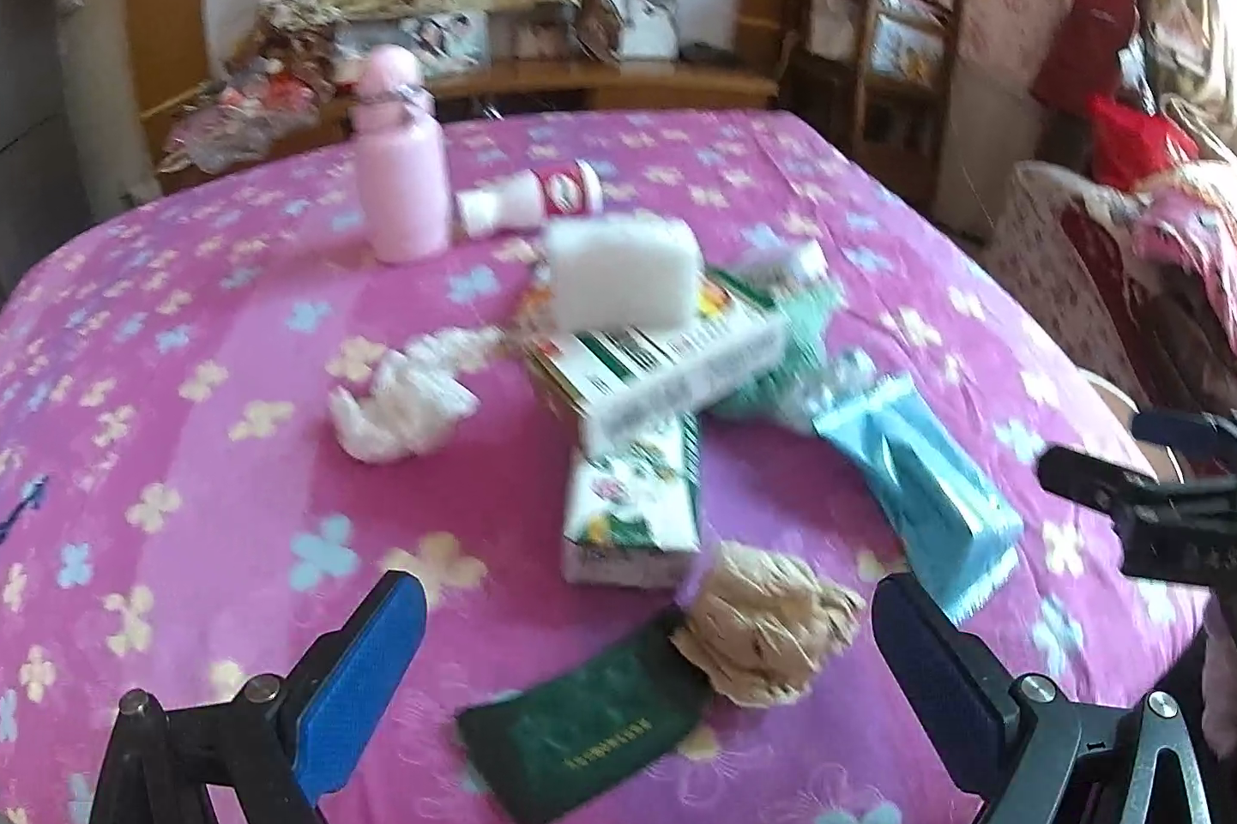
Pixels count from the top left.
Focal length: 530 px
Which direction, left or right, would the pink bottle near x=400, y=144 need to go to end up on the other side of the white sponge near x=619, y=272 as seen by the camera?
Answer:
right
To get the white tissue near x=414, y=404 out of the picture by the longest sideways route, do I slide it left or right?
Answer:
right
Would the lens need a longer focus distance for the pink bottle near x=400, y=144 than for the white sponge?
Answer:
yes
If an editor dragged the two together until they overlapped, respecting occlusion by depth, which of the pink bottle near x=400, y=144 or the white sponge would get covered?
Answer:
the pink bottle
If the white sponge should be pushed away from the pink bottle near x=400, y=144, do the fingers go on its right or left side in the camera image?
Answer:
left
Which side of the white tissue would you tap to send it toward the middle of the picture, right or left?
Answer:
left
